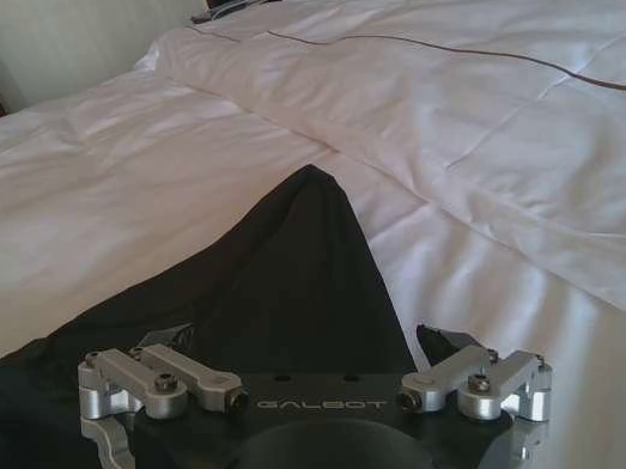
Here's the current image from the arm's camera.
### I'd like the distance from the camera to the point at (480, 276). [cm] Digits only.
33.9

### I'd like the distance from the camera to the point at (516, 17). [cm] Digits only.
58.2

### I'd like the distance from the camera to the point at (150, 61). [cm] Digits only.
149.4

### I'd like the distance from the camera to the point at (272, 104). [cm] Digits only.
69.8

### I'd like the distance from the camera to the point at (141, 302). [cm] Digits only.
39.0

